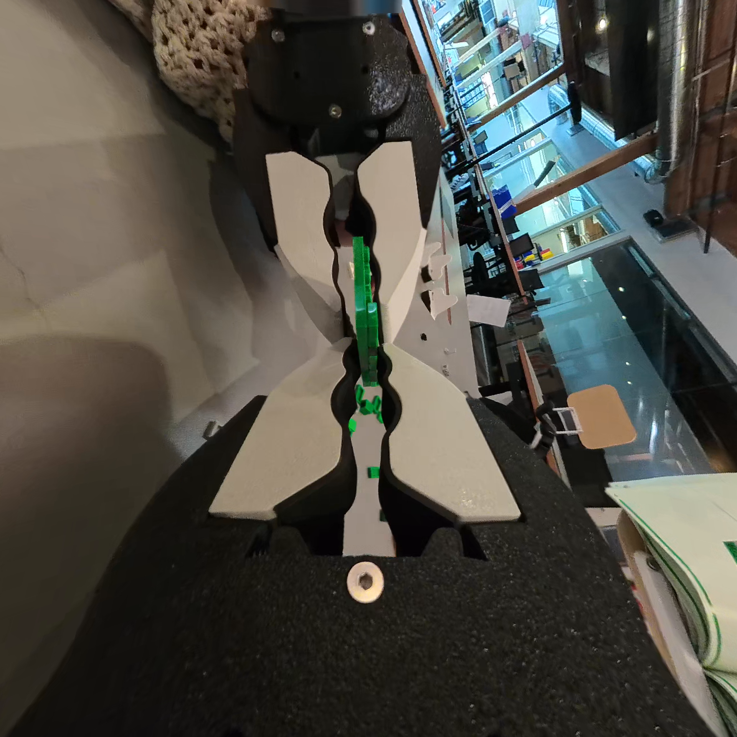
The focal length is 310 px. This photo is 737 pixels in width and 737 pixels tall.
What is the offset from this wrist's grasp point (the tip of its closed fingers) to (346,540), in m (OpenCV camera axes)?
(-0.014, 0.118, 0.051)

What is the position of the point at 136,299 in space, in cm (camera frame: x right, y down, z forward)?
(-9.7, -2.9, 12.9)

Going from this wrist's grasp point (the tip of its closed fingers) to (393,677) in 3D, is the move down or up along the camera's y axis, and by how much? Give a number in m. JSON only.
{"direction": "down", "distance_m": 0.050}

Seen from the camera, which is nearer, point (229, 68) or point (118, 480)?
point (118, 480)

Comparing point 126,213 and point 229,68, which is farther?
point 229,68

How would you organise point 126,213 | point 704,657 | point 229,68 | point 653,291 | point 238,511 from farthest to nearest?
point 653,291 → point 704,657 → point 229,68 → point 126,213 → point 238,511

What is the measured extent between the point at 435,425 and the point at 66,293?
13.5cm

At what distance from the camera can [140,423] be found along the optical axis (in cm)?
11.8

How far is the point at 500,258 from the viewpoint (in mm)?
3503

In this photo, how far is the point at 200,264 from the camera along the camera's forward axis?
0.16m

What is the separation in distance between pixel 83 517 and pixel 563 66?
23.715 feet

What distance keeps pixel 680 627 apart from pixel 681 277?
18.118 feet

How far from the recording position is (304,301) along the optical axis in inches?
5.53

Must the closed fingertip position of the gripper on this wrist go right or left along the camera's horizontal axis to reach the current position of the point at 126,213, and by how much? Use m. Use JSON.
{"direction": "left", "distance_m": 0.106}

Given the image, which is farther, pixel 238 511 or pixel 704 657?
pixel 704 657

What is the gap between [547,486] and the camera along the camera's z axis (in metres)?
0.07

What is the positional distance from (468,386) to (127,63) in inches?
21.54

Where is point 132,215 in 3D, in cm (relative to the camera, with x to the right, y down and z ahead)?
(-10.5, -6.8, 13.7)

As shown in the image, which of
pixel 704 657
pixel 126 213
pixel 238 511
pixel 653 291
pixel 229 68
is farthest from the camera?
pixel 653 291

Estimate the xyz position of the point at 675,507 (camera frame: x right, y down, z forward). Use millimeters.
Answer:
(327, 148, 329)

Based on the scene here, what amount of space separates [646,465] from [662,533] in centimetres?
402.5

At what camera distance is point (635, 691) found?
0.04 meters

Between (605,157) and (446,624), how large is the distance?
5.87m

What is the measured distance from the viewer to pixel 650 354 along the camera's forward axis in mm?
3828

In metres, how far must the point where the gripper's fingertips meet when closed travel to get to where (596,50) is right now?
6.78

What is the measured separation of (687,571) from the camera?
0.880ft

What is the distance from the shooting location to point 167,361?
0.13 metres
